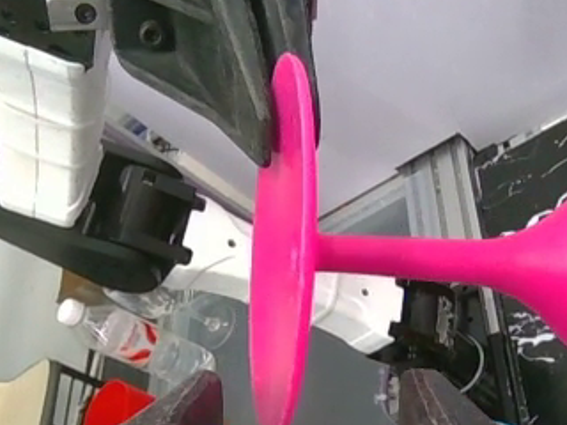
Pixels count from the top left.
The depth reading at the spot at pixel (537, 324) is 65 centimetres.
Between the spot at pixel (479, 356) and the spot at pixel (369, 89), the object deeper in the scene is the spot at pixel (369, 89).
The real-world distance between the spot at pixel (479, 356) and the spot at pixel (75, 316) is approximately 50 centimetres.
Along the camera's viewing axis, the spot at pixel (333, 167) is 91 centimetres out.
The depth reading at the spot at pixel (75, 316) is 87 centimetres.
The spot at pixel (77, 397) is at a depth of 224 centimetres.
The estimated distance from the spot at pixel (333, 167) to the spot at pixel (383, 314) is 37 centimetres.
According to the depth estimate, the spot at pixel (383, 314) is 57 centimetres from the camera.
